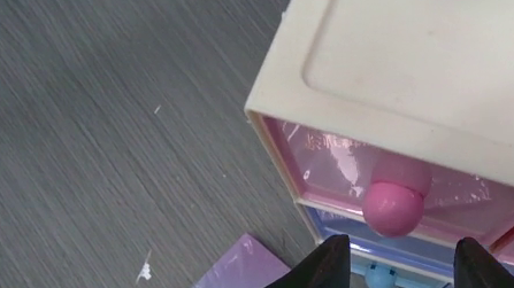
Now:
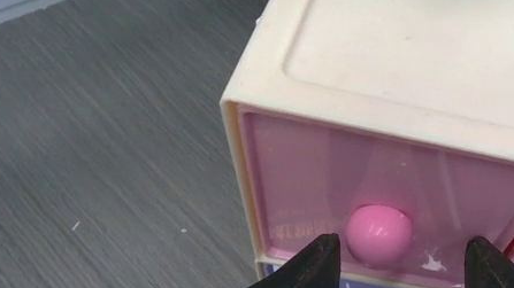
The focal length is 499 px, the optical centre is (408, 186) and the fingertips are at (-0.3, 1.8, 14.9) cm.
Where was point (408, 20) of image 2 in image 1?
[433, 8]
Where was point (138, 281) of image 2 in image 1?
[210, 165]
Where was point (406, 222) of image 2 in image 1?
[416, 199]
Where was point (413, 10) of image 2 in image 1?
out of view
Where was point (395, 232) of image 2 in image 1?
[406, 207]
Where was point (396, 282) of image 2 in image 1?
[414, 235]
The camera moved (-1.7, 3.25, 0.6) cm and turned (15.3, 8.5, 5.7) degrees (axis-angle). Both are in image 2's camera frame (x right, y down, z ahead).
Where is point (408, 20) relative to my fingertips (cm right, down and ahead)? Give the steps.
Same point in image 1: (433, 8)
Lens distortion: small
Without the rotation = (433, 8) rotated by (-15.3, -8.5, -5.7) degrees = (349, 150)
Shift in y = 150 - 20 = 130 px
Pixels from centre = 150 - 186 = -36 px
Depth = (focal length · move down - pixels from centre · move ahead) / shift = (499 · 3.25 - (-36) · 0.6) / 130 = (1621.75 - (-21.6)) / 130 = 1643.35 / 130 = 12.6 cm
Right of the camera = (x - centre x) · depth / focal length = (408 - 408) · 12.6 / 499 = 0.0 cm
Down from the camera = (y - centre y) · depth / focal length = (20 - 186) · 12.6 / 499 = -4.2 cm
From the fingertips = (right, down, depth) - fingertips = (0.0, -4.2, 12.6) - (-0.3, 1.8, 14.9) = (0.3, -6.0, -2.3) cm
Between the fingers? no
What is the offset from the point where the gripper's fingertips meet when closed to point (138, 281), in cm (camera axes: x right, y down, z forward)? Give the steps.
Same point in image 1: (210, 165)
Lens distortion: small
Without the rotation = (210, 165) rotated by (-15.3, -8.5, -5.7) degrees = (116, 330)
Shift in y = 330 - 281 = 49 px
Pixels from centre = 330 - 186 = 144 px
Depth = (focal length · move down - pixels from centre · move ahead) / shift = (499 · 3.25 - 144 · 0.6) / 49 = (1621.75 - 86.4) / 49 = 1535.35 / 49 = 31.3 cm
Right of the camera ≈ -17.2 cm
Down from the camera ≈ 6.0 cm
From the fingertips = (right, down, depth) - fingertips = (-17.2, 6.0, 31.3) - (-0.3, 1.8, 14.9) = (-16.9, 4.2, 16.4) cm
Between the fingers? no
